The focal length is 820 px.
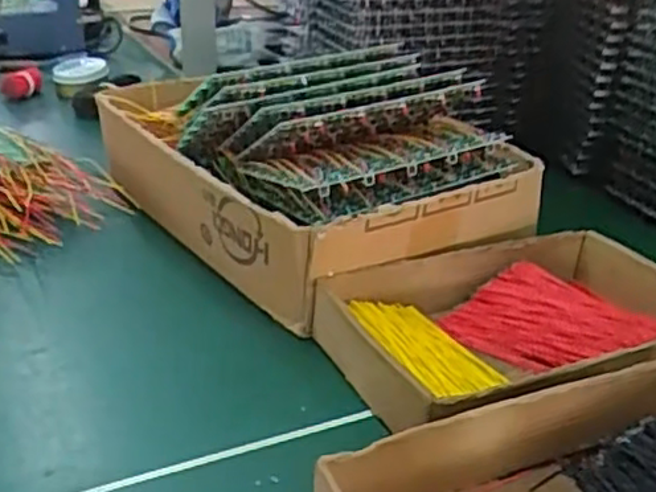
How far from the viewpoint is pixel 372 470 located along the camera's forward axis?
374mm

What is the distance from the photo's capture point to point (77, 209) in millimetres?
702

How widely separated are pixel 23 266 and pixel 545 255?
1.311ft

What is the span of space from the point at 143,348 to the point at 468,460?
0.777ft

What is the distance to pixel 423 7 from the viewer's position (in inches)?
32.70

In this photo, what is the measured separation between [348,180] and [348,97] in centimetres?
7.0

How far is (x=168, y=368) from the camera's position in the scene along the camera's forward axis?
0.515 metres

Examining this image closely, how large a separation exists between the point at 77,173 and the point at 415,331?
1.179 feet

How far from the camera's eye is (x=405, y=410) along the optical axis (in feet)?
1.440

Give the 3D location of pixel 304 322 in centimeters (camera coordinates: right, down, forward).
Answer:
(-1.5, 5.0, 54.0)

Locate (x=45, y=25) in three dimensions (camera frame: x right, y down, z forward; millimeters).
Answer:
(-426, -332, 1242)

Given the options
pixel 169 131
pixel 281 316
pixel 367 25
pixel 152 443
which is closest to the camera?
pixel 152 443

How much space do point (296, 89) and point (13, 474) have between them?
0.325 m

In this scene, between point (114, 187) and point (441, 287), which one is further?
point (114, 187)

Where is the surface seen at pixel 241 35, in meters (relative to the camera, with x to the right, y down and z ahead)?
(-0.124, -0.301, 1.170)

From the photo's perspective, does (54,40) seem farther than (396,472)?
Yes

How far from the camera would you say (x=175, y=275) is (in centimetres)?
63.4

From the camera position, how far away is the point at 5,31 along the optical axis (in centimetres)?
126.0

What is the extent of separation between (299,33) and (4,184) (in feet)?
1.436

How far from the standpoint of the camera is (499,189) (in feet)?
1.909

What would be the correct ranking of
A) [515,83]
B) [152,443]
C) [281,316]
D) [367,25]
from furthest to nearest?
1. [515,83]
2. [367,25]
3. [281,316]
4. [152,443]

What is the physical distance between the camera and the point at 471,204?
0.565m

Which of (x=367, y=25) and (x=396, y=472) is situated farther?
(x=367, y=25)
